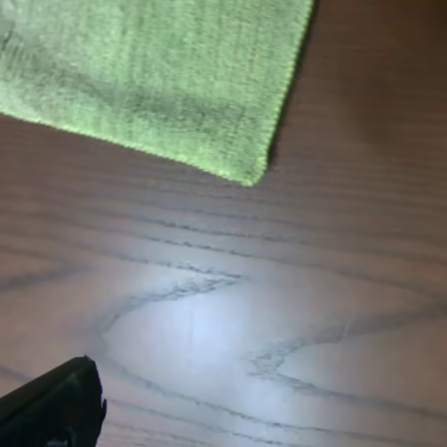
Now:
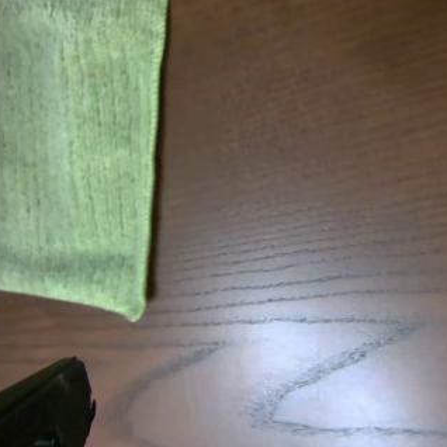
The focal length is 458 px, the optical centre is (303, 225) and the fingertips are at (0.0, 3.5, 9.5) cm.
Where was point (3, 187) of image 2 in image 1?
out of view
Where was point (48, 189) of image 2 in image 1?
[160, 5]
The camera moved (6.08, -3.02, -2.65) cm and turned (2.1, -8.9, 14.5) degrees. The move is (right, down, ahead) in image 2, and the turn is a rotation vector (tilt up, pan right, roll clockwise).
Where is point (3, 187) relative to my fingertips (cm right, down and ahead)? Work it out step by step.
In image 1: out of view, so can't triangulate
Estimated depth ≈ 26.0 cm
Right of the camera ≈ -17.3 cm
Down from the camera ≈ -2.2 cm
Offset = (right, down, depth) - fingertips = (-17.3, -2.2, 26.0) - (0.0, 3.5, 9.5) = (-17.3, -5.7, 16.5) cm
If I closed now, would that point be between the fingertips? no
